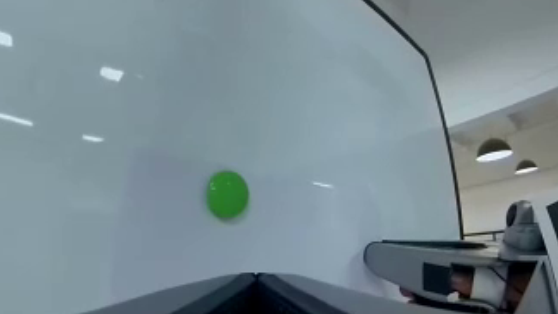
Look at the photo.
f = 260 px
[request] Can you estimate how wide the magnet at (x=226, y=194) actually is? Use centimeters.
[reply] 3.0 centimeters
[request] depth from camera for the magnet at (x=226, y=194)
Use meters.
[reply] 0.165 meters
